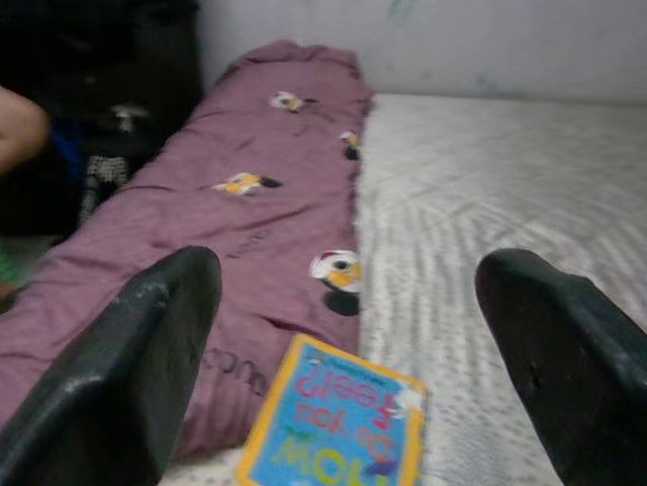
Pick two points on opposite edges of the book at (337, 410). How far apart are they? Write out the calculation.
True size ≈ 17.5 cm
Edge pixels: (262, 410), (424, 410)
Size in pixels = 424 − 262 = 162 px
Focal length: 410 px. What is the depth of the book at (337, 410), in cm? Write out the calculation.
Depth = focal length × true size / size in pixels = 410 × 17.5 / 162 = 44.3 cm
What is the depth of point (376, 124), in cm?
115.7
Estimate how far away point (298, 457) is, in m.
0.370
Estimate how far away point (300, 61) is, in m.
1.315
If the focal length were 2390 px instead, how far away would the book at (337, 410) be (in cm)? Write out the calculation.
Depth = focal length × true size / size in pixels = 2390 × 17.5 / 162 = 258.2 cm
